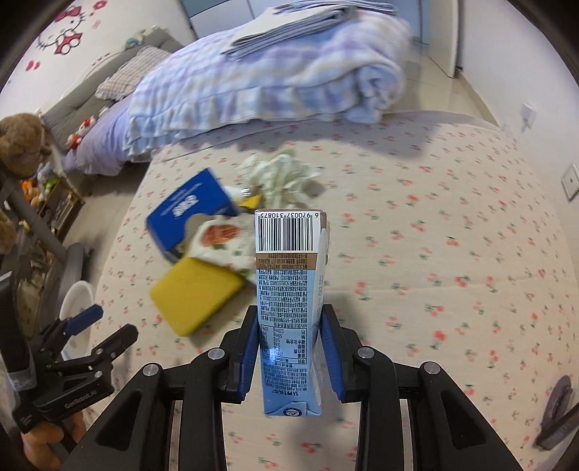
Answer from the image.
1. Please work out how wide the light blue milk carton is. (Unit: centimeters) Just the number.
3.0
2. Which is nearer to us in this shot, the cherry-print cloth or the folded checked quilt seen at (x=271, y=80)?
cherry-print cloth
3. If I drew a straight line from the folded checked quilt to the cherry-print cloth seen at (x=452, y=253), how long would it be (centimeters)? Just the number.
32.1
